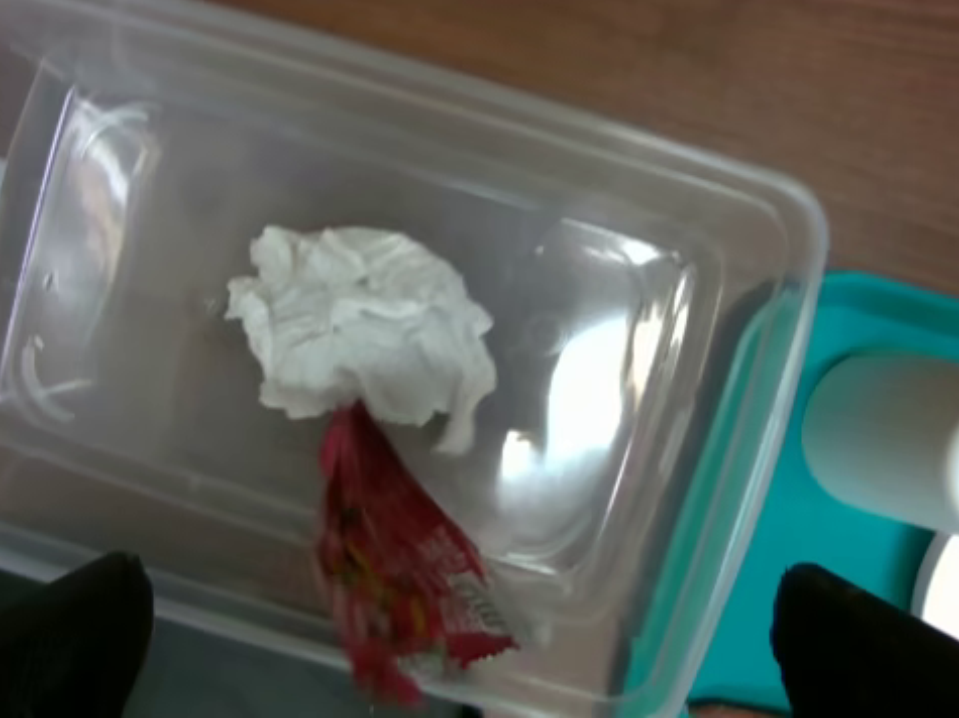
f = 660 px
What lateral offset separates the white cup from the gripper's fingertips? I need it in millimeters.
It's 165 mm to the right.

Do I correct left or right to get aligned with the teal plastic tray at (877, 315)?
Confirmed: right.

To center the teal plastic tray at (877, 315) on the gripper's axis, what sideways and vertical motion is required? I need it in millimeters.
It's 189 mm to the right and 42 mm down.

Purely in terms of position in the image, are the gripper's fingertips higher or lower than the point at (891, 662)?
The gripper's fingertips are higher in the image.

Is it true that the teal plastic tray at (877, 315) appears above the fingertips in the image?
Yes.

